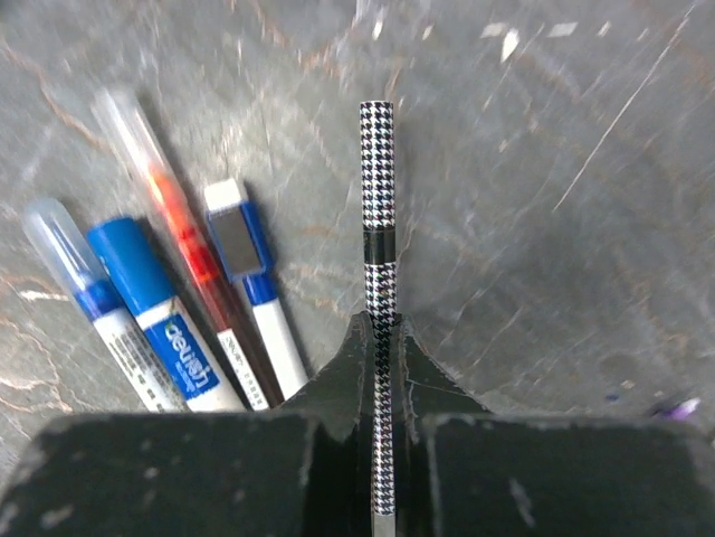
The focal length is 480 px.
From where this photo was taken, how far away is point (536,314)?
0.162 meters.
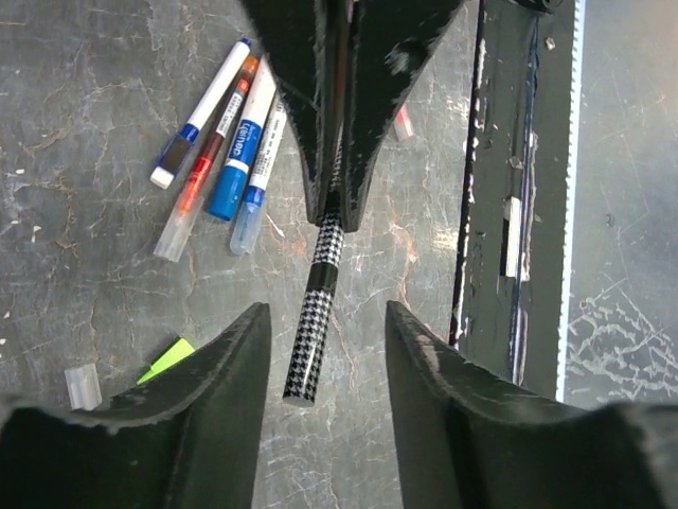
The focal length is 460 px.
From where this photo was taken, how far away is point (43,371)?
0.238 meters.
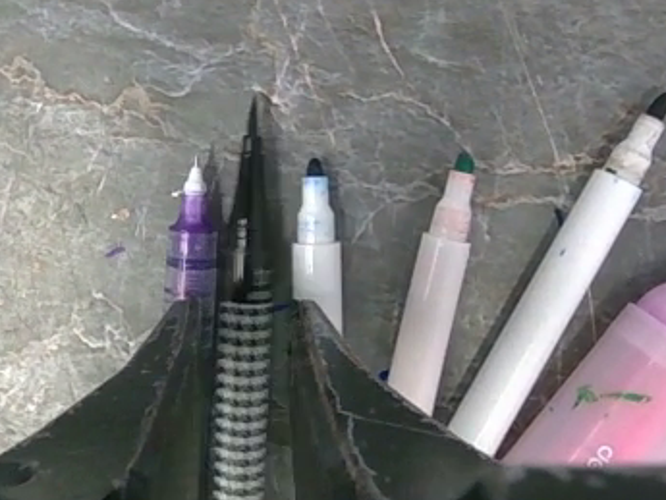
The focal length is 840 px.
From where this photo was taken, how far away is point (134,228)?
0.161 meters.
